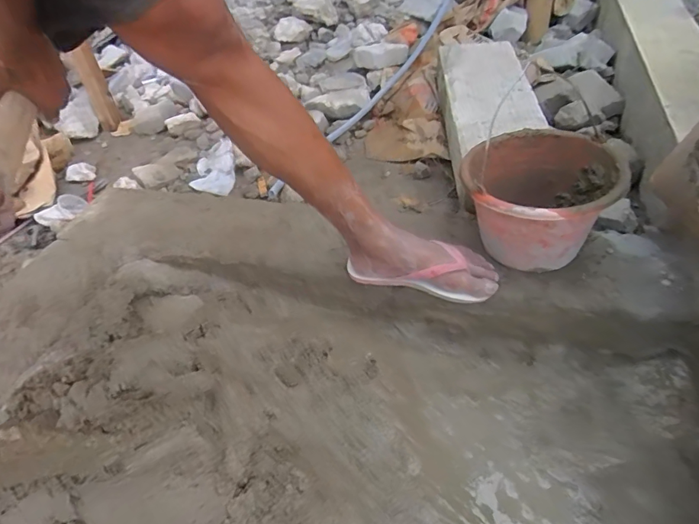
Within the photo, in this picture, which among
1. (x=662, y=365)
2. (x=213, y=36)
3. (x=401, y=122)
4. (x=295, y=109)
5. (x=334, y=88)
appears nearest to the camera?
(x=213, y=36)

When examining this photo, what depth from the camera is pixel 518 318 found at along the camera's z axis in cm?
73.2

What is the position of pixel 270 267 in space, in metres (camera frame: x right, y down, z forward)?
(-0.145, 0.009, 0.824)

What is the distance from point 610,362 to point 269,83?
2.156ft

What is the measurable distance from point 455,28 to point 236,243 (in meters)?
1.05

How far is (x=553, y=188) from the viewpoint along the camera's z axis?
0.80 meters

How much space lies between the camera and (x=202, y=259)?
0.87m

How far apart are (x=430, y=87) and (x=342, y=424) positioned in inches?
36.75

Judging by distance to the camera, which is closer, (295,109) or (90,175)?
(295,109)

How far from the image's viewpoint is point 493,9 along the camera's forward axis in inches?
55.01

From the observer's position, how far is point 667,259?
73.1cm

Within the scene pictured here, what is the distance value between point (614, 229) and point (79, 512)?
3.031 feet

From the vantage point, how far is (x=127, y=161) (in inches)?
50.41

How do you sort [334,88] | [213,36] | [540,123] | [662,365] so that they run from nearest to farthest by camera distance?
[213,36], [662,365], [540,123], [334,88]

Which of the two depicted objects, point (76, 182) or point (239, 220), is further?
point (76, 182)

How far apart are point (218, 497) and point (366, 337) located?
0.36m

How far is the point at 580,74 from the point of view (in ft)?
3.98

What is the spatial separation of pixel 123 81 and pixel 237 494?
1.45 m

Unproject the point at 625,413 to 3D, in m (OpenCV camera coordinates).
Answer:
(0.412, 0.227, 0.679)

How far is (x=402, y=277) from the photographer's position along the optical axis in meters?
0.72

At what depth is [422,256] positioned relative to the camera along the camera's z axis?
2.314ft

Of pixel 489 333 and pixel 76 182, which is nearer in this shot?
pixel 489 333

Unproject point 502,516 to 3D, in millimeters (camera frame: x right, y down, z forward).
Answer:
(204, 339, 605)
